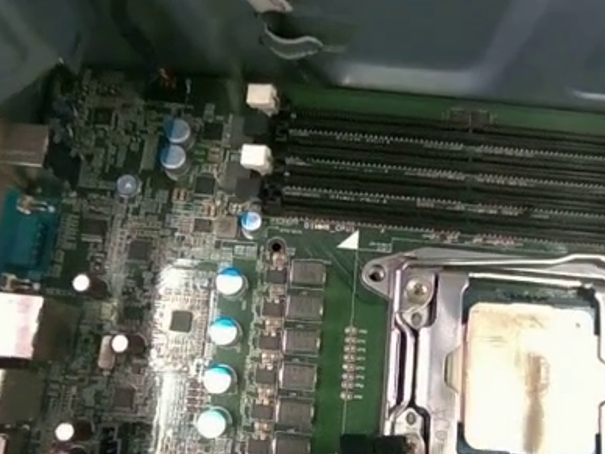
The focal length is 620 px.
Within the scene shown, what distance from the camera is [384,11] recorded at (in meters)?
0.174

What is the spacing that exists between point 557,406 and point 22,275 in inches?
6.48

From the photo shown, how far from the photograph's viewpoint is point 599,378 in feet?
0.588

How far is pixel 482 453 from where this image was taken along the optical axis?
0.177 metres

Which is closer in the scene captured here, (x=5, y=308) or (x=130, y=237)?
(x=5, y=308)

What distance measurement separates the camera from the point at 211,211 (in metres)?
0.199

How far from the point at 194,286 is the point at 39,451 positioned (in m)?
0.065

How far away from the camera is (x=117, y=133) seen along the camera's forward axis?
207 millimetres

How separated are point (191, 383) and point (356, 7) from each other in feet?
0.393

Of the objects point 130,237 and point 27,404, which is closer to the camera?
point 27,404

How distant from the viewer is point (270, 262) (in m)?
0.196

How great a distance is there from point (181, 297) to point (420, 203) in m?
0.081

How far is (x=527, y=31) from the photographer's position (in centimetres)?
17.1

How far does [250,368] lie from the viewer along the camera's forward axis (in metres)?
0.188

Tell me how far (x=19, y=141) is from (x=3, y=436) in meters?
0.082

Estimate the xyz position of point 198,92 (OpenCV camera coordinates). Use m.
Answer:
(-0.035, -0.045, 0.210)

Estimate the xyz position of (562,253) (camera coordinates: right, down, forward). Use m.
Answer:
(0.083, 0.008, 0.193)

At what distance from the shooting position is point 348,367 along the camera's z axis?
187 millimetres

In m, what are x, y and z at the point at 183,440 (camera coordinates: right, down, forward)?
(-0.035, 0.063, 0.184)
